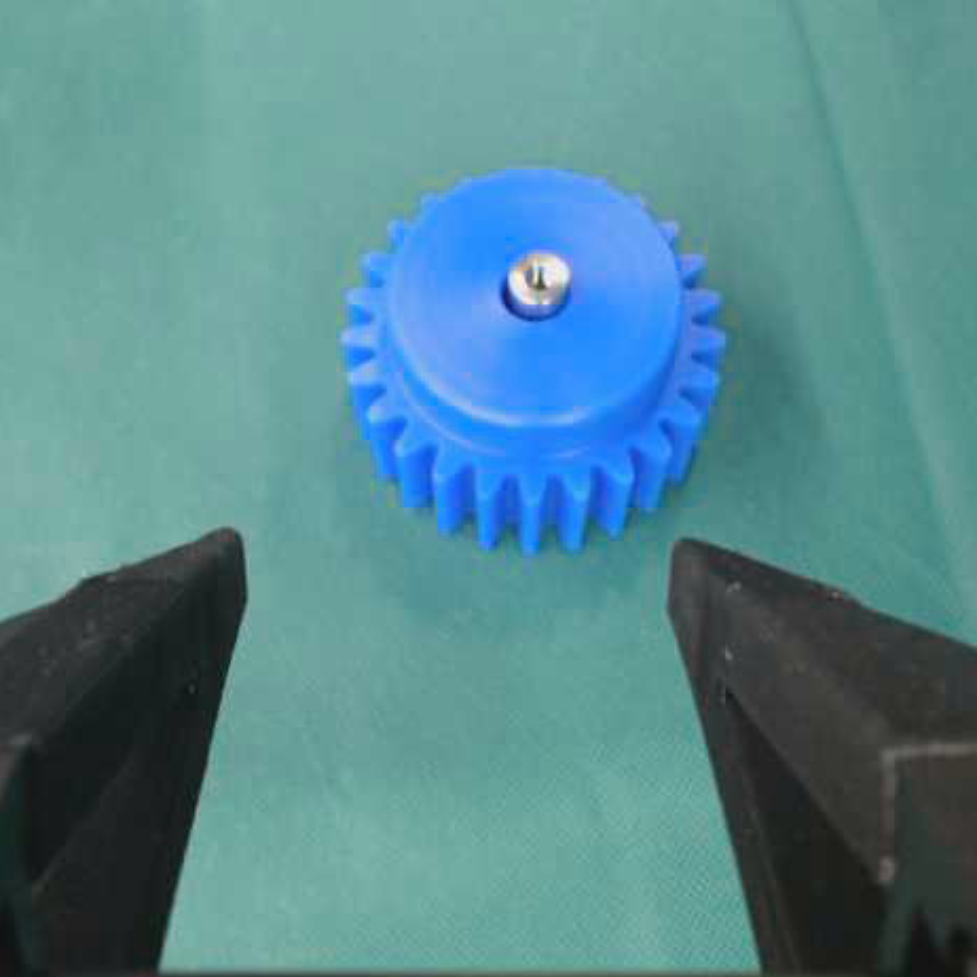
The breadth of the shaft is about 1.2 centimetres.
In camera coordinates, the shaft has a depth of 26.9 centimetres.
